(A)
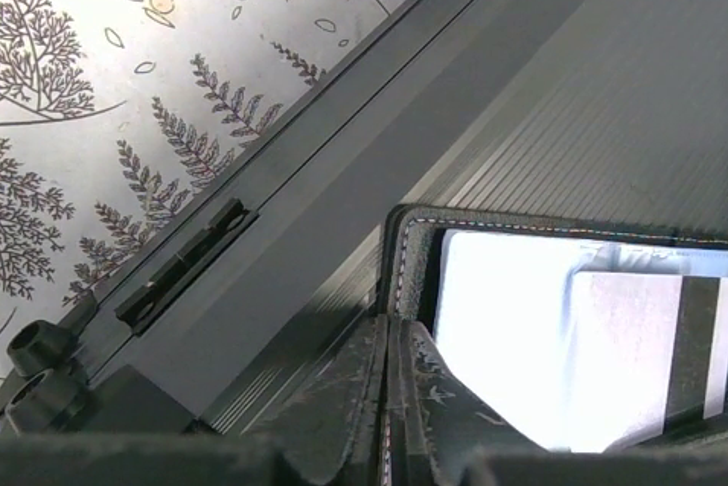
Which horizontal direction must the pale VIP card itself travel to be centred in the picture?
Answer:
Left.
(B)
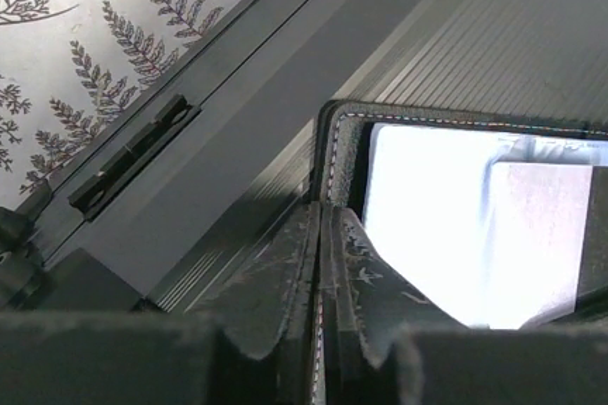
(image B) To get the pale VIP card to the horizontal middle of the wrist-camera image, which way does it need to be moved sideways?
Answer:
Left.
